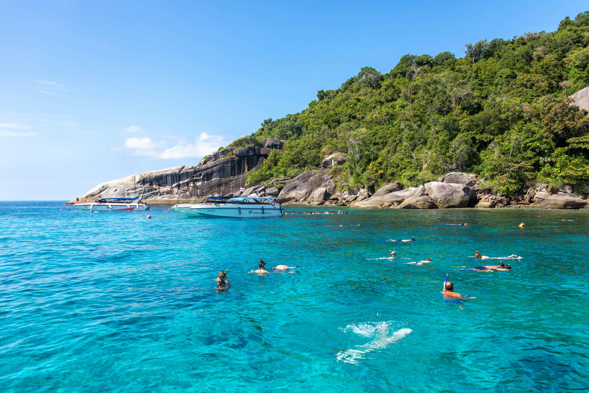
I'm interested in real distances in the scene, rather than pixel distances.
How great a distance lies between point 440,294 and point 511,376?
395 cm

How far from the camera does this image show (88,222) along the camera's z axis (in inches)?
1276

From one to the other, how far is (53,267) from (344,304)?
12.6m

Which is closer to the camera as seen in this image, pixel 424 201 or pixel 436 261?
pixel 436 261

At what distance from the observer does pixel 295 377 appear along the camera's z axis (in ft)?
16.1

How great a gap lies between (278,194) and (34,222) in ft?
143

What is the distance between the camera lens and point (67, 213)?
162 feet

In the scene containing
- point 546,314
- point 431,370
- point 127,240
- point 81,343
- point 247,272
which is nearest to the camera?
point 431,370

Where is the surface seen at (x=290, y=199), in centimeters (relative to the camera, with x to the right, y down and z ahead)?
(-93, 71, 6462)

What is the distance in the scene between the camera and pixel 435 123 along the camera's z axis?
170ft

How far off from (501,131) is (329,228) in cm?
3930

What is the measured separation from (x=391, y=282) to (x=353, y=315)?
3.19m

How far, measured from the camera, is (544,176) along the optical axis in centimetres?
3834

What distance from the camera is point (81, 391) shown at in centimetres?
452

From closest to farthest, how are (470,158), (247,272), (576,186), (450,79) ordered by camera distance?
(247,272), (576,186), (470,158), (450,79)

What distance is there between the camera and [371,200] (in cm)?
4806

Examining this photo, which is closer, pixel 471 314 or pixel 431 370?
pixel 431 370

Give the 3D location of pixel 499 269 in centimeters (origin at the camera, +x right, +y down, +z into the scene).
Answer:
(792, 283, 1118)

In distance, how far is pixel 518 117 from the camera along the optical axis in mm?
45031

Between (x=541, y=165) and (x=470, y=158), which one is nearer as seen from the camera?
(x=541, y=165)

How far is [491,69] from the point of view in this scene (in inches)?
2410

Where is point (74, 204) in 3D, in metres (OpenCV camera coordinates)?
(-52.35, 1.99, 68.75)

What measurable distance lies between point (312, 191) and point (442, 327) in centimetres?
5626
